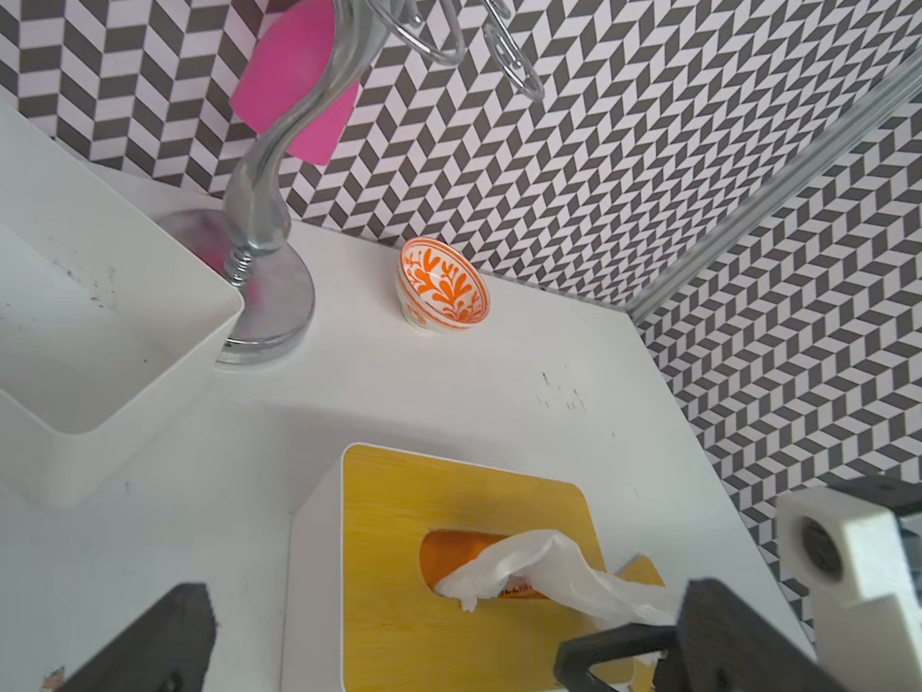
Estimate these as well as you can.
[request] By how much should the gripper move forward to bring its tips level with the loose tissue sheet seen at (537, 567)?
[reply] 12.5 centimeters.
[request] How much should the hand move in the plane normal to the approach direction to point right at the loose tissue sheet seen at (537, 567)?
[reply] 6.3 centimeters to the right and 15.4 centimeters down.
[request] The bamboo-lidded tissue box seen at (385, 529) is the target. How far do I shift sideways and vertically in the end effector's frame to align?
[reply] 2.3 centimeters to the left and 14.7 centimeters down.
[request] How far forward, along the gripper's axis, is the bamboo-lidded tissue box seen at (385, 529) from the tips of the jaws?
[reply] 14.3 centimeters.
